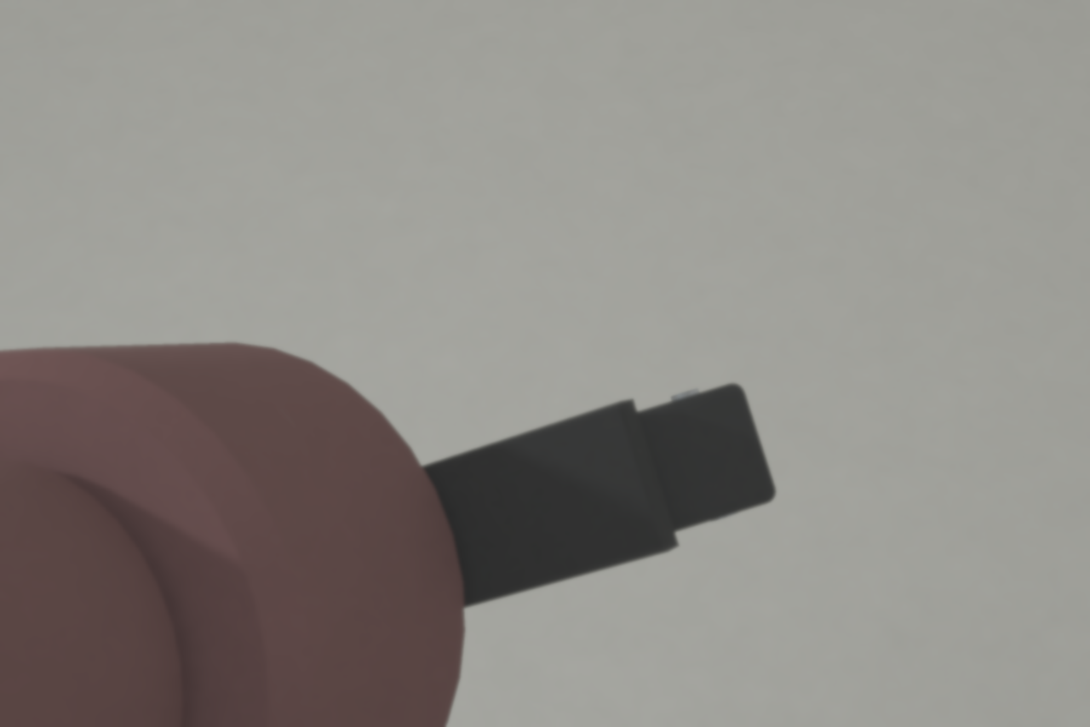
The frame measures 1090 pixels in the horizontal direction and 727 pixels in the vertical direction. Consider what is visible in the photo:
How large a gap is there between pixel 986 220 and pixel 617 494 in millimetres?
1738

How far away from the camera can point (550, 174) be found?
1.878 m

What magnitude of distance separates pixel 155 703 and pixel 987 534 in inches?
53.91

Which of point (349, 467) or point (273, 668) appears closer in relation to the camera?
point (273, 668)

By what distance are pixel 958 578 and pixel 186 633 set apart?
131.3 centimetres

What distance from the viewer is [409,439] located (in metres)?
1.507

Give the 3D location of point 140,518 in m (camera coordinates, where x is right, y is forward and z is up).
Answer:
(-0.045, 0.151, -0.017)

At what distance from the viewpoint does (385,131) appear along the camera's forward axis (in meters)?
1.956

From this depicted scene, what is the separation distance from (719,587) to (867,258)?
1.899 feet

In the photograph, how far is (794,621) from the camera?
1327 mm

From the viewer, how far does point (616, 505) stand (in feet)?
0.583

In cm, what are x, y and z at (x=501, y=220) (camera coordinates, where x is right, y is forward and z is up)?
(-5.8, 180.2, 19.0)

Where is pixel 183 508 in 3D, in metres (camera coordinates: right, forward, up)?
(-0.040, 0.149, -0.016)

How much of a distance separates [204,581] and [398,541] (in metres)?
0.029

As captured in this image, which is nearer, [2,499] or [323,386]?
[2,499]

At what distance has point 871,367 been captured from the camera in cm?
159.4

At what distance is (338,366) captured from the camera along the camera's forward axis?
1.594 meters

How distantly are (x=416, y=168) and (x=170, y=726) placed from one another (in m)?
1.776

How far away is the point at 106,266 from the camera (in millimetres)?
1729

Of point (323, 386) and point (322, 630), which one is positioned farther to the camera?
point (323, 386)

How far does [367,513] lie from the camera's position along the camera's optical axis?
0.166m
